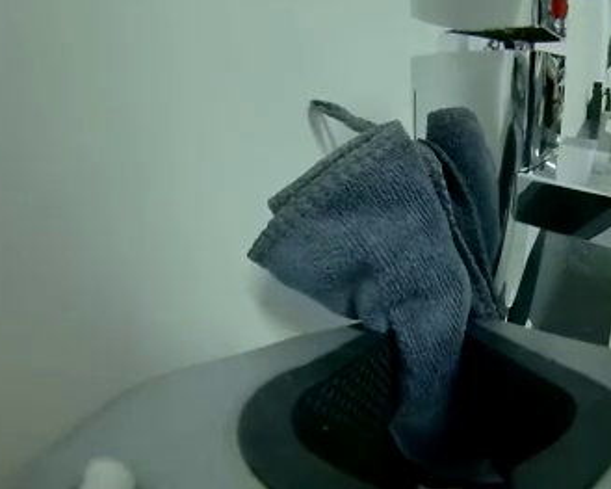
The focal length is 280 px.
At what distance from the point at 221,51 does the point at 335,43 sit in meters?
0.046

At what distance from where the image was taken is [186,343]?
0.371 ft

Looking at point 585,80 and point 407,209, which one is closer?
point 407,209

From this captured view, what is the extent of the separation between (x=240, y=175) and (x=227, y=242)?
0.081ft

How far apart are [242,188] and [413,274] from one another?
66 millimetres

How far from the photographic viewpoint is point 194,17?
7.1 centimetres

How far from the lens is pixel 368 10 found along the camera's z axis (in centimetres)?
9.7

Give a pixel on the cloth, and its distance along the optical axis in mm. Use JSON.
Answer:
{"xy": [392, 244], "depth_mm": 78}

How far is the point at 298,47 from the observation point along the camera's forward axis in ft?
0.297

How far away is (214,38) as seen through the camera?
7.7 cm

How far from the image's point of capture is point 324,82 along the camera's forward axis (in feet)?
0.334

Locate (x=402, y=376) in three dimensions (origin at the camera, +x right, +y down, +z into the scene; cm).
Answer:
(2.9, 4.5, 8.9)

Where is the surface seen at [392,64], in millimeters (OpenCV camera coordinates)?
(37, -88, 114)

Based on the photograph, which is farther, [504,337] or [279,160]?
[279,160]

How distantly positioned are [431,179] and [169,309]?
0.100 meters

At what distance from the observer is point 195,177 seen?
0.312ft

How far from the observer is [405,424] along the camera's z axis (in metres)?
0.095

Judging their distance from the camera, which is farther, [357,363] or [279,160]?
[279,160]
